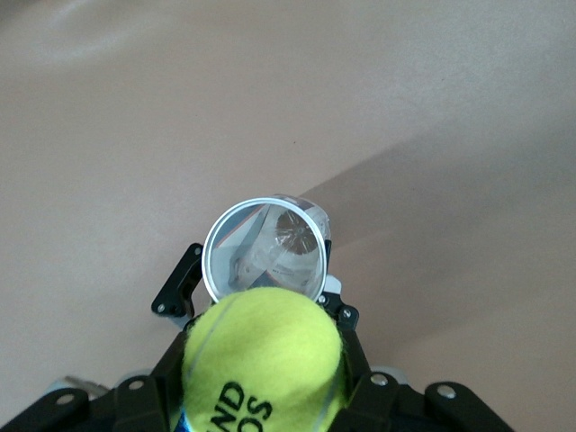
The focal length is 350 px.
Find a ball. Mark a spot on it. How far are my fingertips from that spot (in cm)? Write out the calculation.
Where the fingertips would meet: pixel (267, 344), depth ≈ 16.4 cm
Ball: pixel (261, 361), depth ≈ 11.2 cm
Forward = object depth − fingertip depth = 11.2 − 16.4 = -5.2 cm
Right of the fingertips ≈ 0.2 cm
Down from the fingertips ≈ -1.3 cm
Total distance = √(forward² + right² + down²) = √((-5.2)² + 0.2² + (-1.3)²) = 5.4 cm
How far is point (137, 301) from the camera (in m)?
0.456
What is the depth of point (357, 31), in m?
0.364
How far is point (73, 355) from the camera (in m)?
0.486
